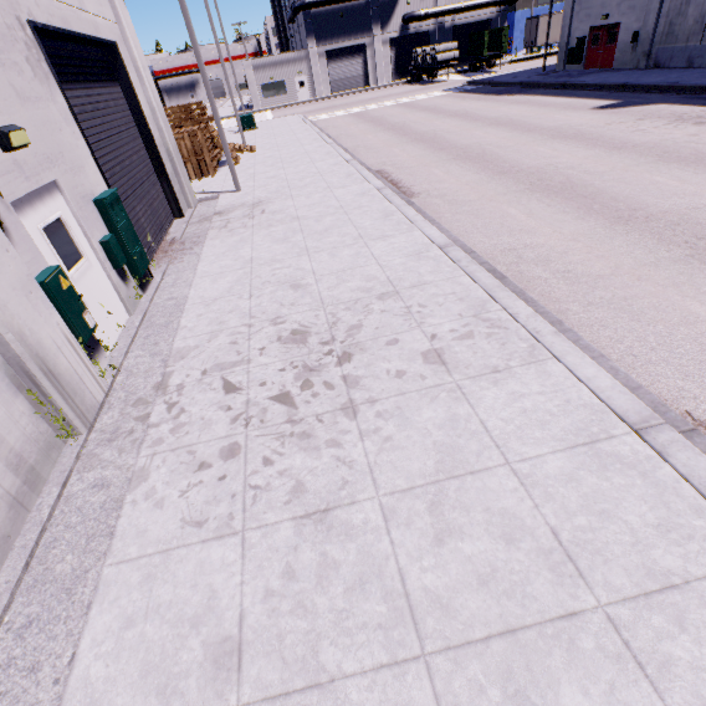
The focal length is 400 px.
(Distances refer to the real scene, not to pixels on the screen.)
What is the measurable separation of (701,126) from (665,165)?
4755 mm

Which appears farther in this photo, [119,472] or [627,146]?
[627,146]

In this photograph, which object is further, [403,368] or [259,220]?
[259,220]

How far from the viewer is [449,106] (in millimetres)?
26693

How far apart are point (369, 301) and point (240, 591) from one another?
4577 millimetres

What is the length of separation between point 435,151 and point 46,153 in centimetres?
1396

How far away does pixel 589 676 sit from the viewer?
241 cm

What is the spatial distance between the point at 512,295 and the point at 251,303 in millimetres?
4352

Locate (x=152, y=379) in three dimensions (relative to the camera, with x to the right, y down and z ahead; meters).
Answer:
(-3.02, 0.40, 5.91)

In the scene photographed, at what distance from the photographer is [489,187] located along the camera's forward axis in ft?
37.5

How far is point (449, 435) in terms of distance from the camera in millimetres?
4070

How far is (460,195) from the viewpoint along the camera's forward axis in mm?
11199

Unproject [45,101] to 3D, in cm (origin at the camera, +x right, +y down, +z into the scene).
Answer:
(-494, -404, 639)

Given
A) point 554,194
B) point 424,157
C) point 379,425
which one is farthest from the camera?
point 424,157

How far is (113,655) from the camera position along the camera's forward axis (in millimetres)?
2837

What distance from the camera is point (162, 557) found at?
3.41 metres

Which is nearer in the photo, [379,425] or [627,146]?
[379,425]

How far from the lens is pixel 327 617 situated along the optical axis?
113 inches

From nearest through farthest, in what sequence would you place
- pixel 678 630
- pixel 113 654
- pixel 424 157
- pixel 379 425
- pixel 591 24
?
1. pixel 678 630
2. pixel 113 654
3. pixel 379 425
4. pixel 424 157
5. pixel 591 24

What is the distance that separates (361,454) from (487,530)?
136 cm

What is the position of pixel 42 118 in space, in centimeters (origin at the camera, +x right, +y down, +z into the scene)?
(-484, -365, 620)

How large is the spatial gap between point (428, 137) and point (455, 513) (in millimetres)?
19523

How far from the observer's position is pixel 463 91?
32.7m
